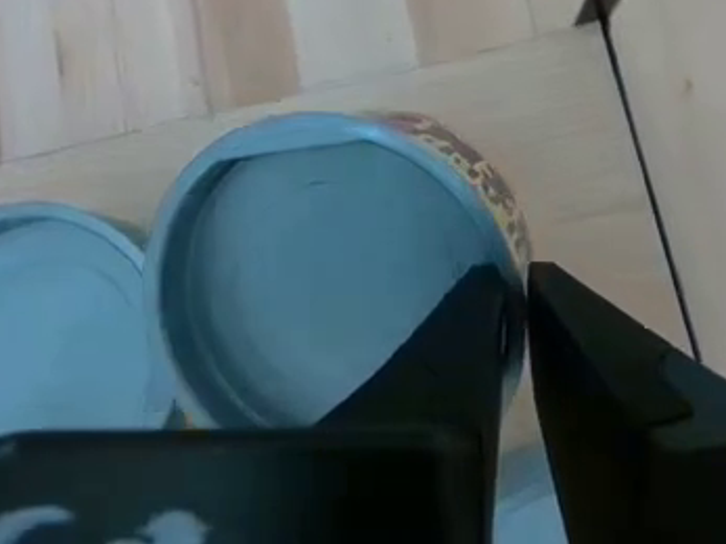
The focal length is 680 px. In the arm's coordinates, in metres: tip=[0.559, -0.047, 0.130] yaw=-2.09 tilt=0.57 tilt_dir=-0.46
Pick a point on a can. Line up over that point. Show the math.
Can: pixel (333, 212)
Spot straight below the gripper: (495, 310)
Gap right in the image ≈ -0.030 m
Gap up in the image ≈ 0.014 m
Image right, in the arm's axes = (cos(yaw), sin(yaw)) = (cos(-2.09), sin(-2.09)) = (-0.496, -0.868)
Image up, in the arm's axes = (-sin(yaw), cos(yaw)) = (0.868, -0.496)
Move = gap right × image right + gap up × image up = -0.030 × (-0.496, -0.868) + 0.014 × (0.868, -0.496) = (0.027, 0.019) m
New position = tip + move = (0.559, -0.047) + (0.027, 0.019) = (0.586, -0.028) m
Distance to move = √(0.027² + 0.019²) = 0.033 m
Lined up before moving (within 0.02 m)? 0.033 ≥ 0.02, so no
